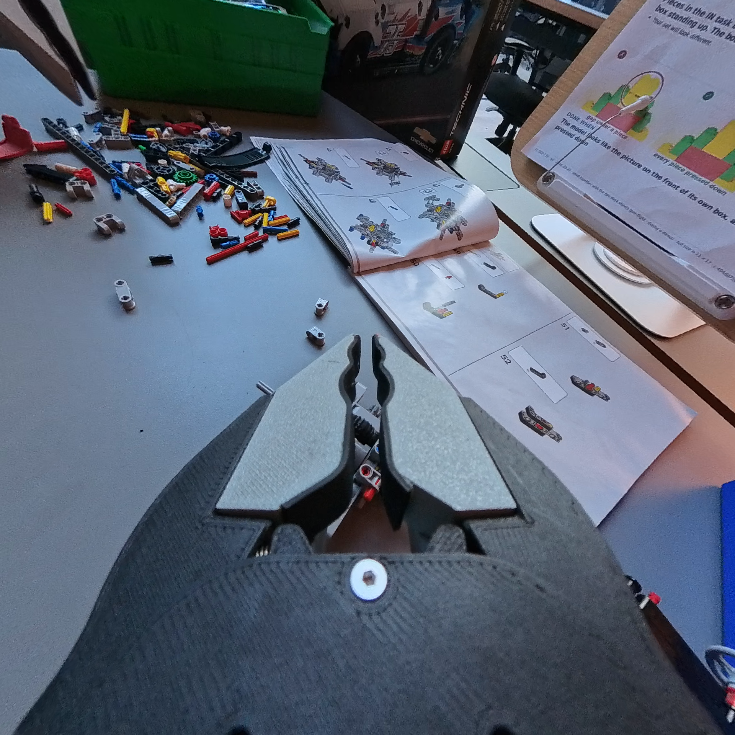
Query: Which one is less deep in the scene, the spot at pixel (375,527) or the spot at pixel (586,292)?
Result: The spot at pixel (375,527).
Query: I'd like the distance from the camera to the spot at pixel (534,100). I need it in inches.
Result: About 74.6 inches.
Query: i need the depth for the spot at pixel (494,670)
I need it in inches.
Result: About 1.6 inches.
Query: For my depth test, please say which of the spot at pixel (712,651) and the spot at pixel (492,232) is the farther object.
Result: The spot at pixel (492,232).
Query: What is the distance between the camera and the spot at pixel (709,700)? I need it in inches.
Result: About 4.7 inches.
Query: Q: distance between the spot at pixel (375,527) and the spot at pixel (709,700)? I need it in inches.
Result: About 5.7 inches.
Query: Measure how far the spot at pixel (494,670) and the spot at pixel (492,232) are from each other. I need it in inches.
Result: About 15.3 inches.
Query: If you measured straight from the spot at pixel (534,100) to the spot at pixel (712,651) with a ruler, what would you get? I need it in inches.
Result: About 104.0 inches.
